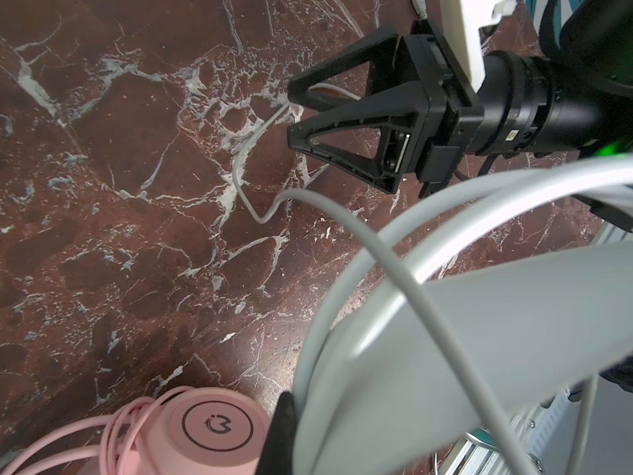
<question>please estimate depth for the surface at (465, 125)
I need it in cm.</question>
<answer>15.8cm</answer>
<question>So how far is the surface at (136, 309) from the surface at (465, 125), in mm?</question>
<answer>272mm</answer>
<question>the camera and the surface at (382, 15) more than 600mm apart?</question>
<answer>No</answer>
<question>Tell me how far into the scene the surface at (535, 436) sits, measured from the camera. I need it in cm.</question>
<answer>44.0cm</answer>
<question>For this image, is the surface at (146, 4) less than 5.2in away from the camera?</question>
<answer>No</answer>
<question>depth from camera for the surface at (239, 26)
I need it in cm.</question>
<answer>29.3cm</answer>
